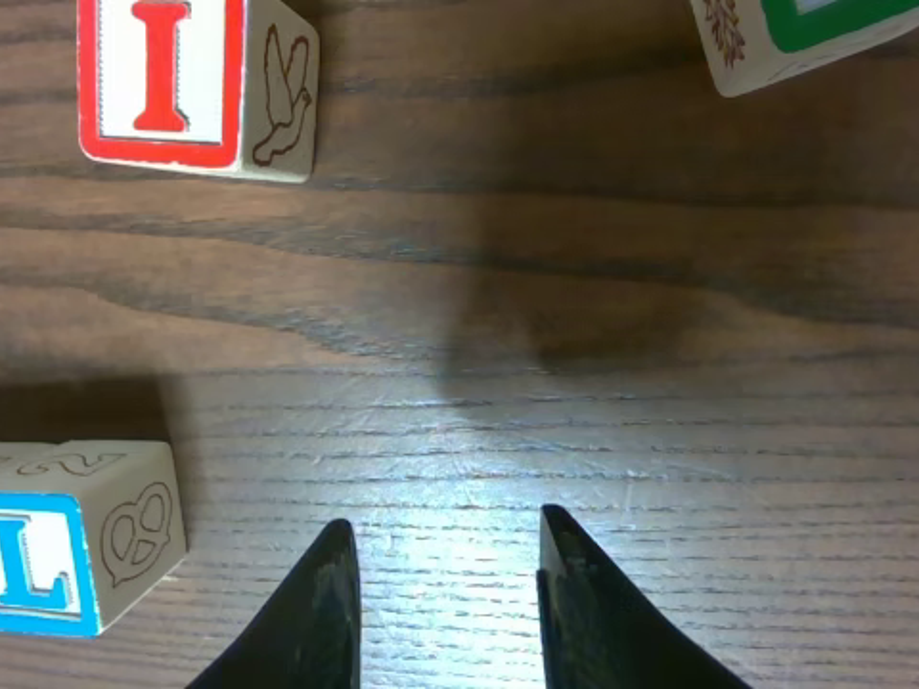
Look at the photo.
Along the approach vector, what's the offset from the TCP to the blue-lettered cube near (67,517)? Answer in a sentence.
Answer: Moving straight along its axis, the tool tip reaches the level of the blue-lettered cube near (67,517) after 2.1cm.
Which way is the blue-lettered cube near (67,517), left or right of the gripper jaws? Answer in a sentence.
Answer: The blue-lettered cube near (67,517) is positioned to the gripper's left.
